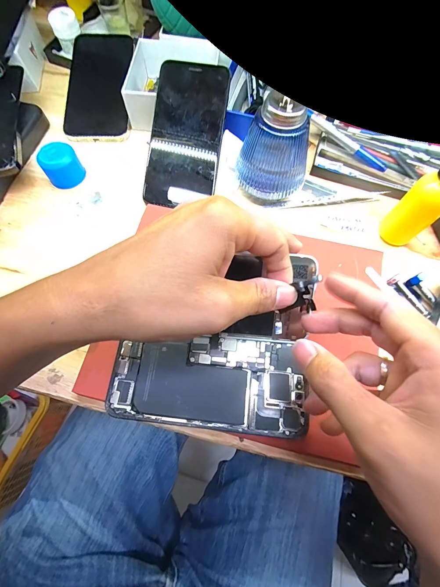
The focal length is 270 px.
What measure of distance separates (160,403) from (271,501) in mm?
203

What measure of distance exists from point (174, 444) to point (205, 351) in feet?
0.585

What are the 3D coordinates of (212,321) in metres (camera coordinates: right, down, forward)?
(-0.004, 0.014, 0.133)

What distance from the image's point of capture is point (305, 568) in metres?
0.284

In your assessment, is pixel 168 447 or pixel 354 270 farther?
pixel 168 447

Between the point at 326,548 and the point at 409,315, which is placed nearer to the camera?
the point at 409,315

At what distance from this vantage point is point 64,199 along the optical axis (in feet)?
0.973

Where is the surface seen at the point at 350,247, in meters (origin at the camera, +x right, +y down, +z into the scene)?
(0.131, -0.046, 0.273)

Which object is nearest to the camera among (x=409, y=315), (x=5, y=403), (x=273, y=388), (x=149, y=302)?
(x=149, y=302)

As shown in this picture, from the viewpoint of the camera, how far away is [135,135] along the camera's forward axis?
33.9 cm

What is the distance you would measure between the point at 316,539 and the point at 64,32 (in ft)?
2.223

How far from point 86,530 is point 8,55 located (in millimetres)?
522

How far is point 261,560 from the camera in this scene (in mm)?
288

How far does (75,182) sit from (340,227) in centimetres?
29.5

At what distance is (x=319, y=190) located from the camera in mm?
309

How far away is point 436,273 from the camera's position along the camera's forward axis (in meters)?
0.262

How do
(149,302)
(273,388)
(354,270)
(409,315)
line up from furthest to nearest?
(354,270) → (273,388) → (409,315) → (149,302)

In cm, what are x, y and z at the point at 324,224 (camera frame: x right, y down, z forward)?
(11.4, -7.5, 29.5)

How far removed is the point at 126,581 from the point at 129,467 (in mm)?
102

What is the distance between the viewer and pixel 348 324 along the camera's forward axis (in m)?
0.185

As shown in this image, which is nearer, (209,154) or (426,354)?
(426,354)

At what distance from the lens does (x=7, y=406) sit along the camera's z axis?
0.768 m

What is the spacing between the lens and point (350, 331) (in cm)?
18.7
